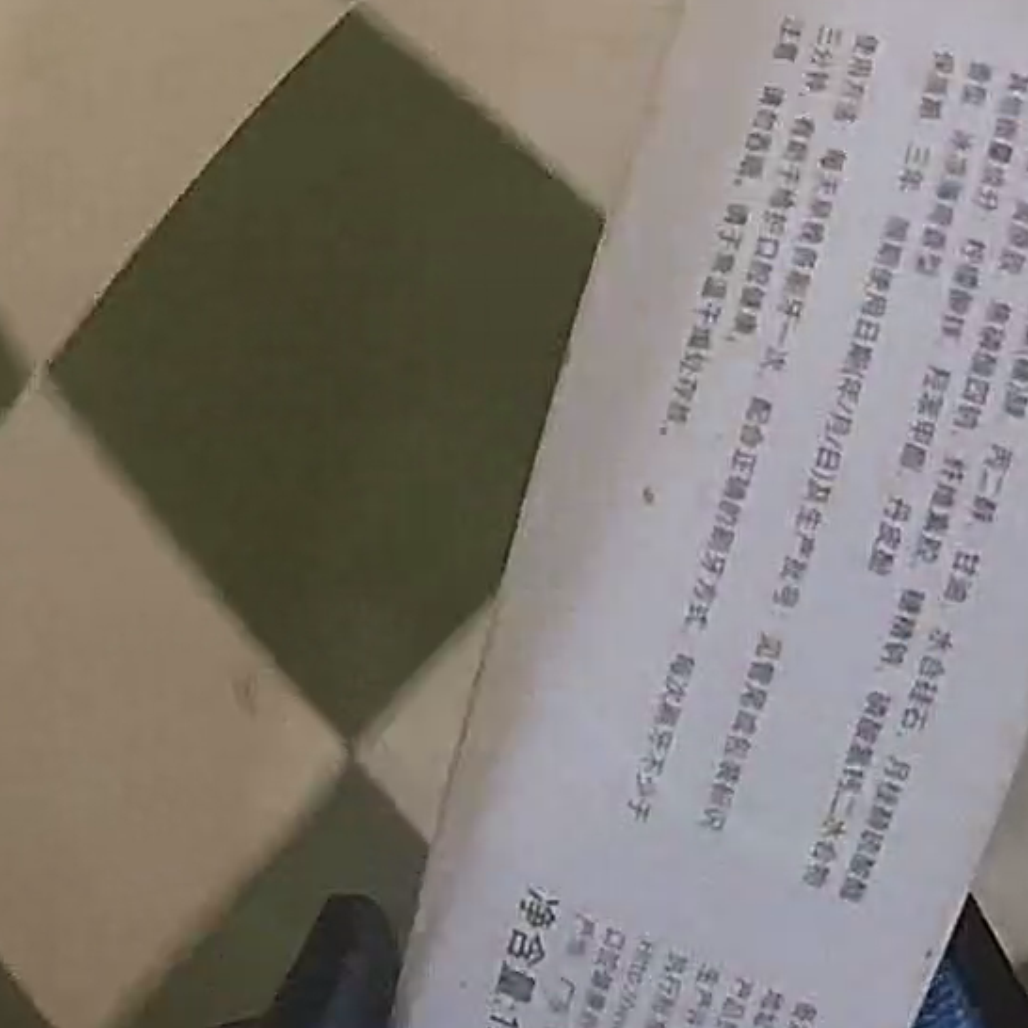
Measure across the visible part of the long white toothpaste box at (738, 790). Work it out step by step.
Actual size: about 4.5 cm
Endpoints: (468, 710), (982, 862)
Size in pixels = sqrt((982 - 468)^2 + (862 - 710)^2) = 536 px
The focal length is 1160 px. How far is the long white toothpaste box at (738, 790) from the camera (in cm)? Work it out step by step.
Depth = focal length * actual size / size in pixels = 1160 * 4.5 / 536 = 9.7 cm
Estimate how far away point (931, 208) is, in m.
0.085
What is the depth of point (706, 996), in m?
0.096
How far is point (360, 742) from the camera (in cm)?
16.2
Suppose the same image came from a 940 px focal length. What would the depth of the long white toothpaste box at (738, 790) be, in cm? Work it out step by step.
Depth = focal length * actual size / size in pixels = 940 * 4.5 / 536 = 7.9 cm
